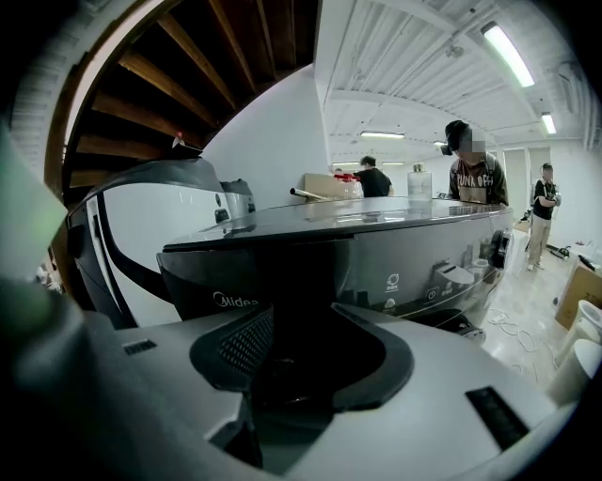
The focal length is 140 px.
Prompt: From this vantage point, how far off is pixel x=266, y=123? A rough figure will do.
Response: Roughly 49 inches

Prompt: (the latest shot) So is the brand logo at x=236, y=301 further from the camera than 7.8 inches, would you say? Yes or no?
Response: No

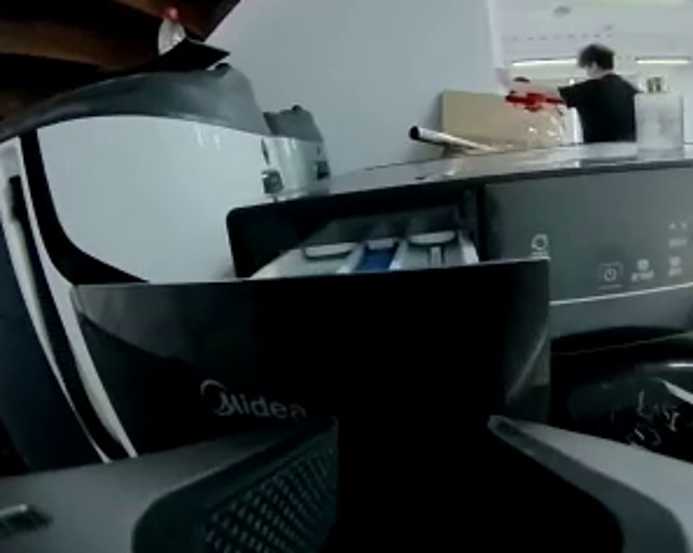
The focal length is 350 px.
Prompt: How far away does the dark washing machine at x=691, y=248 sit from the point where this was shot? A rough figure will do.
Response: Roughly 7 inches

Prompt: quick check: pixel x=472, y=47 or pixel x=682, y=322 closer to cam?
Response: Pixel x=682, y=322

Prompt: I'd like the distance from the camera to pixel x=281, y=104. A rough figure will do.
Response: Roughly 62 inches

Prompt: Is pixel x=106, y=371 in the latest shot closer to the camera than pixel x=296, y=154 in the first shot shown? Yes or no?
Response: Yes

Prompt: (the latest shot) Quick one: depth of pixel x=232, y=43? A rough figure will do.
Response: Roughly 58 inches

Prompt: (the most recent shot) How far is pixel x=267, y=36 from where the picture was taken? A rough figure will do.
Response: Roughly 57 inches

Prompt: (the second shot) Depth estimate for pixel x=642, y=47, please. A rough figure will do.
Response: Roughly 143 inches

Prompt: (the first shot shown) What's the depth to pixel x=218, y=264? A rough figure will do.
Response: Roughly 4 inches

